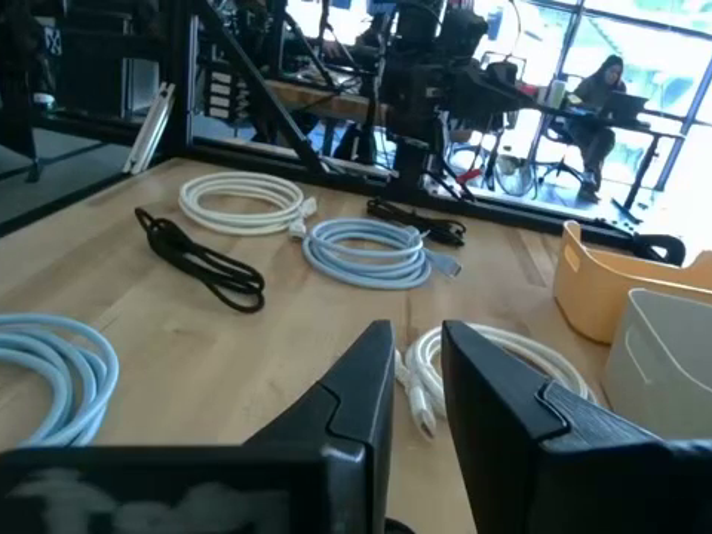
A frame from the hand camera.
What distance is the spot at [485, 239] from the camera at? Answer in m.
0.658 m
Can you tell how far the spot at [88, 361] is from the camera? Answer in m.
0.304 m
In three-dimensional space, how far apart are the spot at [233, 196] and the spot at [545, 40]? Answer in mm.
4076 mm
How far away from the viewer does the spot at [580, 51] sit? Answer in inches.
151.4 in
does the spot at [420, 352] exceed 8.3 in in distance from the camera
yes
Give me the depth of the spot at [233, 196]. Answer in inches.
25.0 in
